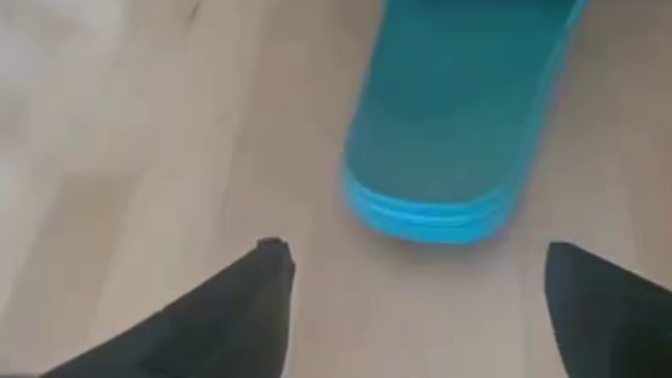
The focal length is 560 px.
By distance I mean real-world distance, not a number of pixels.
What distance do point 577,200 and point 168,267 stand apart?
0.626ft

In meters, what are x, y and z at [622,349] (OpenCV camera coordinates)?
(0.041, 0.023, 0.078)

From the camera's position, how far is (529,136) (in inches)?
9.01

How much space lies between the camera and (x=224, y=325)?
0.073 metres

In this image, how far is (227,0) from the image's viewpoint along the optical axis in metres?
0.362

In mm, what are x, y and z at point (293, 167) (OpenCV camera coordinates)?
(-21, -11, 286)

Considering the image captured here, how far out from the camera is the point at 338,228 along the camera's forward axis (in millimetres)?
266

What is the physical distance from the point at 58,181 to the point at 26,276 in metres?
0.055

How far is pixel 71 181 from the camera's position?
312 millimetres

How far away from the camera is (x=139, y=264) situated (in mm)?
275

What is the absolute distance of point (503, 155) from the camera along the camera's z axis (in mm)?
225

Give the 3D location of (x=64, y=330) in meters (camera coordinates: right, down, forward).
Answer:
(-0.124, 0.065, 0.265)

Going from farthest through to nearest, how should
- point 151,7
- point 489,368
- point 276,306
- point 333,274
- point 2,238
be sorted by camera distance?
point 151,7, point 2,238, point 333,274, point 489,368, point 276,306

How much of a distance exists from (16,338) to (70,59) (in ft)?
0.591

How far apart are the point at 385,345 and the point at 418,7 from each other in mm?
163

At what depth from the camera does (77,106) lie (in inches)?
13.41

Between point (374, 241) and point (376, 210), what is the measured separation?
0.034 metres

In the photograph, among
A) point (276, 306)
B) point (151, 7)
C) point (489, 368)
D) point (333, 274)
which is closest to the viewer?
point (276, 306)

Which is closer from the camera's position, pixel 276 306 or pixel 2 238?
pixel 276 306

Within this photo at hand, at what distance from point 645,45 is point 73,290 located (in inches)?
12.10

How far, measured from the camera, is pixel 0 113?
1.153 ft

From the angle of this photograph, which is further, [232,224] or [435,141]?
[232,224]

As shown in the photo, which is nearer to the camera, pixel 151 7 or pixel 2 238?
pixel 2 238
